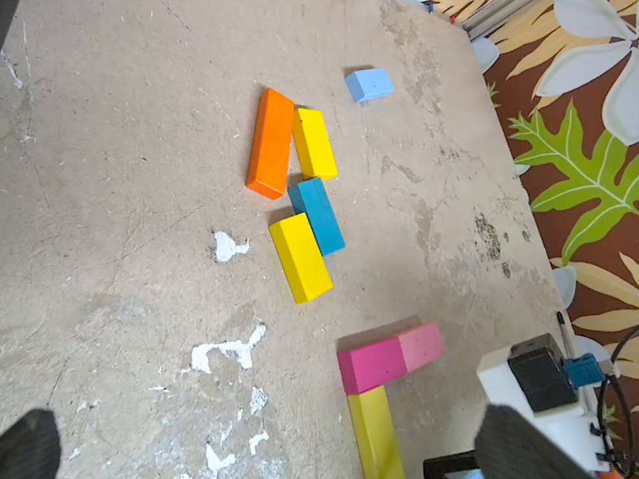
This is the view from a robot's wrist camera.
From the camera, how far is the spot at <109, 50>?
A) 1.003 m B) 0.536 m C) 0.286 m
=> C
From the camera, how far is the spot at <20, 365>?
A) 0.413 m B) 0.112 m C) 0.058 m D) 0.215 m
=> D
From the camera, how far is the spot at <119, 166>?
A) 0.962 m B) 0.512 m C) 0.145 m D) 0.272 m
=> D
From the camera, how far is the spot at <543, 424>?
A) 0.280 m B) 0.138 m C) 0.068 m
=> A
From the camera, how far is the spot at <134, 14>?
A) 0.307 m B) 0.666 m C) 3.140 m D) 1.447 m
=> A
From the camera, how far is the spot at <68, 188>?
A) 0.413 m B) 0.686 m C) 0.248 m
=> C
